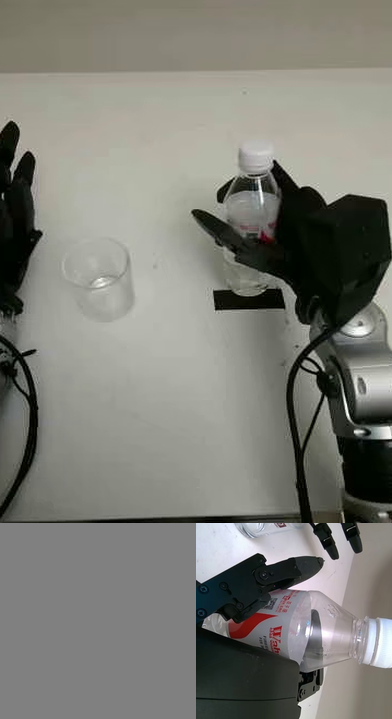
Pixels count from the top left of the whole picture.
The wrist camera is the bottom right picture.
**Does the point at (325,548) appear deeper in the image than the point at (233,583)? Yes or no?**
yes

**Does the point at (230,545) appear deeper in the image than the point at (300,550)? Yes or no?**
no

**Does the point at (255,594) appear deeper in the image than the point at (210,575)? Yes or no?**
no

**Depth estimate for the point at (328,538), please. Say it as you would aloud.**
thirty-nine centimetres

